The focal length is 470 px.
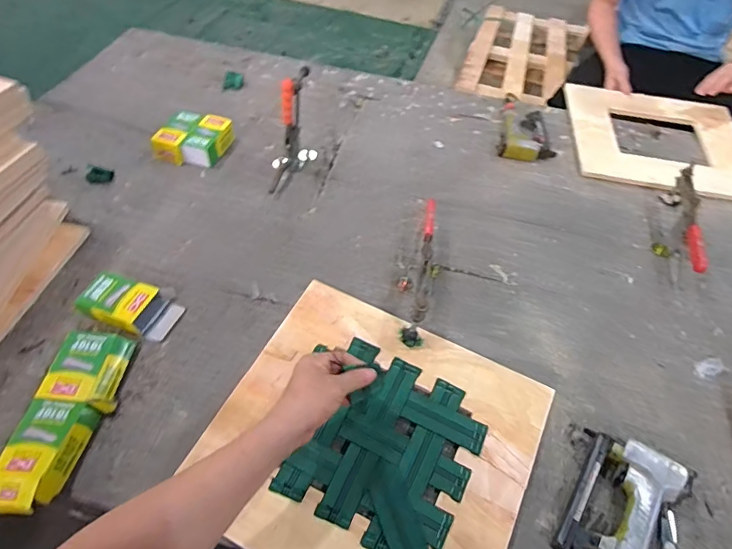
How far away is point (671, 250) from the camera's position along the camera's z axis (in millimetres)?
960

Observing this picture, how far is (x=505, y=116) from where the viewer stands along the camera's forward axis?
4.012 ft

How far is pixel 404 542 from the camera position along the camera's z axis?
582 millimetres

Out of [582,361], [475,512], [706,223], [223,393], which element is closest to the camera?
[475,512]

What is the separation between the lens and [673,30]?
1401 mm

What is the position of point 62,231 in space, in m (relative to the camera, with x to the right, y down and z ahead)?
(-0.570, -0.081, 0.871)

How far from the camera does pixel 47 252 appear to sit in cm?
82.5

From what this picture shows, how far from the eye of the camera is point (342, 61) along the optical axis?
8.153 feet

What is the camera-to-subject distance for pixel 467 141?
1170 mm

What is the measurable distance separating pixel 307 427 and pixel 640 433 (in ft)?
1.709

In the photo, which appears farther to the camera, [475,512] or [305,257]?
[305,257]

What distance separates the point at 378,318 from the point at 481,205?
399 millimetres

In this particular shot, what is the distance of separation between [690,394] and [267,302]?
0.717 meters

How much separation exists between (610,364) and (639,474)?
19.7 centimetres

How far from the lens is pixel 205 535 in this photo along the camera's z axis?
45.4 cm

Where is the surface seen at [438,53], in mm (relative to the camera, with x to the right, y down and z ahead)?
(405, -1233, 2602)

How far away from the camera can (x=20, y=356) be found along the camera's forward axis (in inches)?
28.44

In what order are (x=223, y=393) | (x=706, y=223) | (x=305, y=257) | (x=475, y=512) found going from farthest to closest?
1. (x=706, y=223)
2. (x=305, y=257)
3. (x=223, y=393)
4. (x=475, y=512)

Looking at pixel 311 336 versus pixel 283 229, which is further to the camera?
pixel 283 229

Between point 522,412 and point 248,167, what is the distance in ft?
2.455

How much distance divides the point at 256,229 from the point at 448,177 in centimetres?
45.6

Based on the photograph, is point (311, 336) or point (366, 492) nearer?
point (366, 492)

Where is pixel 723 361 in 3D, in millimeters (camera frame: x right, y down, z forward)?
(606, 148, 793)
